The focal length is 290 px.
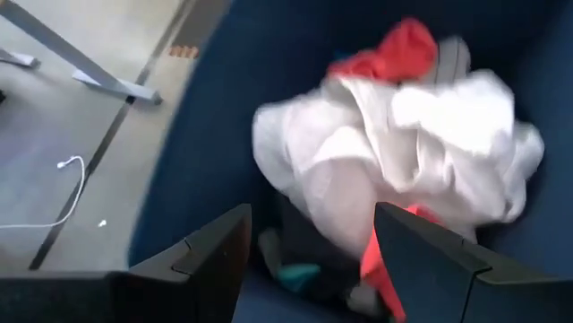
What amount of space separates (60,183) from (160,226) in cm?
191.8

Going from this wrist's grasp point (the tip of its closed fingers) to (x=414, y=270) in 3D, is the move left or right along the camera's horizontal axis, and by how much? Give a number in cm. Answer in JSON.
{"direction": "right", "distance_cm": 2.4}

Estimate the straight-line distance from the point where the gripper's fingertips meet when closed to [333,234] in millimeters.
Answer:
178

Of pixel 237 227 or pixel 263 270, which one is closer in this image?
pixel 237 227

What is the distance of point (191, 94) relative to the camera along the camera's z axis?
0.763 feet

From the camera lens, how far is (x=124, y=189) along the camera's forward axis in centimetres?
153.4

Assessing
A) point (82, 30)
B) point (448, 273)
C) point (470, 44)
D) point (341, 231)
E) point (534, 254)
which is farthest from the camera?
point (82, 30)

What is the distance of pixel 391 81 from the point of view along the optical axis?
0.322 m

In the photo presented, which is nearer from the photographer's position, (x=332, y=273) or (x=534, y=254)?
(x=534, y=254)

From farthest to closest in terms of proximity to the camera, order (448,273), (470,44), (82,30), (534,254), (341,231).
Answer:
(82,30) > (470,44) > (341,231) > (534,254) > (448,273)

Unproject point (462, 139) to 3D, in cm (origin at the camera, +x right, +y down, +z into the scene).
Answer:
(13.0, -1.8, 21.6)

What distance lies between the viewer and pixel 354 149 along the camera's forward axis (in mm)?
249

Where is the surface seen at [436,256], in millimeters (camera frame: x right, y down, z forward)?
(35, 22, 68)

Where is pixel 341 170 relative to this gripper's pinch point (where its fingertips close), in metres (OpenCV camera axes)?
(0.036, -0.014, 0.143)

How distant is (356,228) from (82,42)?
8.428ft

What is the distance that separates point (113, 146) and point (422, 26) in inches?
69.31

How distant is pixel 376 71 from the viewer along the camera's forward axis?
31.2 cm

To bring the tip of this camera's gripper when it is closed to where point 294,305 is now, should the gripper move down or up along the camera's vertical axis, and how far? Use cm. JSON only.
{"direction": "down", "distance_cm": 9.0}

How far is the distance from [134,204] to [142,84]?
74.9cm

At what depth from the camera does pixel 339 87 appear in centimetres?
28.5

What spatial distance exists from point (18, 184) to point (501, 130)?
2394 mm

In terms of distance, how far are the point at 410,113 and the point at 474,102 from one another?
7.6cm

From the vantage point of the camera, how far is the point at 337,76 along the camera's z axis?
0.287 meters

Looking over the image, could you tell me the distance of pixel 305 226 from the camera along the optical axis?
0.278m

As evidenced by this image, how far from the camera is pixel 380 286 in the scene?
0.861 feet

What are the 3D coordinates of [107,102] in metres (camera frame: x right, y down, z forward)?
(-1.133, -0.383, 1.805)

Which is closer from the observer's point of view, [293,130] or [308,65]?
[293,130]
